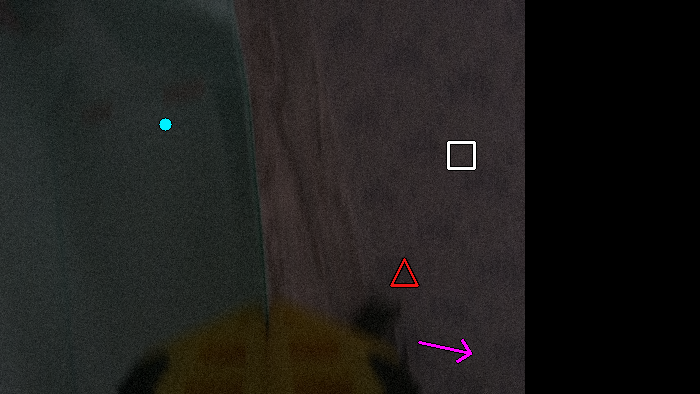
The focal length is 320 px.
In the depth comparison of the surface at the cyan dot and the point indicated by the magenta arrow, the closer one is the surface at the cyan dot.
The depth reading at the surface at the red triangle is 46.4 cm.
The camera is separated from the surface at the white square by 39.6 cm.
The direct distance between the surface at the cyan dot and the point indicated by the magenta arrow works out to 50.8 cm.
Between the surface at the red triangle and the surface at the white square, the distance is 18.0 cm.
